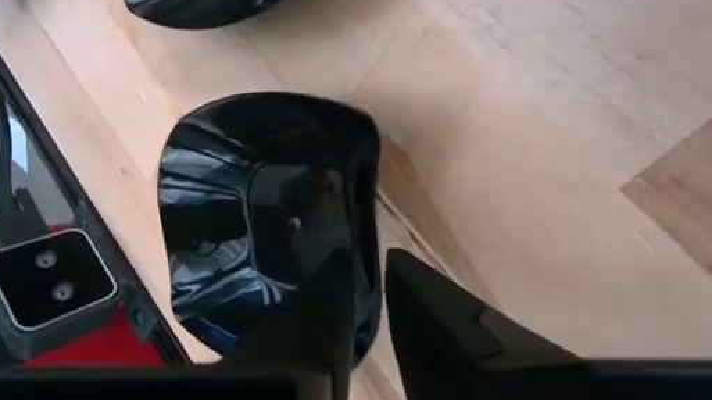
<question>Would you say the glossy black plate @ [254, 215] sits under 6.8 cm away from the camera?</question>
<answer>No.</answer>
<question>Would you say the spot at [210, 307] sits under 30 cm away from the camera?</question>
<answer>Yes.</answer>
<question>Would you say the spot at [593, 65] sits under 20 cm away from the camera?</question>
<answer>Yes.</answer>
